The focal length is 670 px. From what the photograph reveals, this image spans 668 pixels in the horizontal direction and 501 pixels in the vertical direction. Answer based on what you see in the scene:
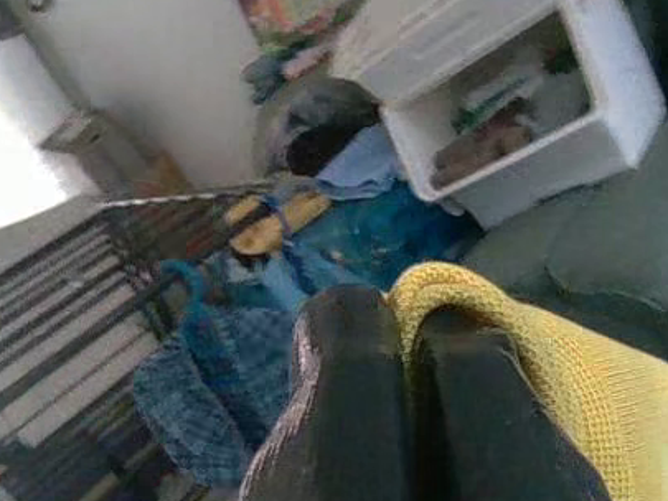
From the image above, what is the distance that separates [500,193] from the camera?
3.646 ft

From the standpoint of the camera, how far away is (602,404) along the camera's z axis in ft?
0.31

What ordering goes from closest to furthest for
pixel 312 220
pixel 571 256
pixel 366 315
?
pixel 366 315
pixel 571 256
pixel 312 220

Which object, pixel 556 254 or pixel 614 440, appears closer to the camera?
pixel 614 440

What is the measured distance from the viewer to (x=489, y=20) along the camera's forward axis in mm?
1027

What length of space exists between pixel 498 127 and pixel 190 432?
673mm

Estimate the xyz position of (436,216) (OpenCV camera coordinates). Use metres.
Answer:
(0.181, -0.060, 1.185)

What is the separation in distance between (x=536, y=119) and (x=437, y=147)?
0.19 meters

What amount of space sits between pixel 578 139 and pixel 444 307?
99.2cm

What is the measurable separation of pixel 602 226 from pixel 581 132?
16.5 cm

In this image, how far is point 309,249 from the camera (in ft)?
2.95

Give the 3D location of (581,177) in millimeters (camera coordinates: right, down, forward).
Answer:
(389, -115, 1046)

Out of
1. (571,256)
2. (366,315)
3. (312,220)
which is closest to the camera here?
(366,315)

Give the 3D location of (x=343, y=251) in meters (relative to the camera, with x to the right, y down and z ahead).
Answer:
(0.017, 0.002, 1.172)

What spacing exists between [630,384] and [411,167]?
1052 mm

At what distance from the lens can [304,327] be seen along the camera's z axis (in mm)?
87

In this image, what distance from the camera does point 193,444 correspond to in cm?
88.2

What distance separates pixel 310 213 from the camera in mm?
1262

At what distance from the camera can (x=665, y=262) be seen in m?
0.83

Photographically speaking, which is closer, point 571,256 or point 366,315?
point 366,315

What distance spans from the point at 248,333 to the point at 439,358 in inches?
29.19

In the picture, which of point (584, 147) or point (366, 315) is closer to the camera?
point (366, 315)

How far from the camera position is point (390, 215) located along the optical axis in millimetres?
1139
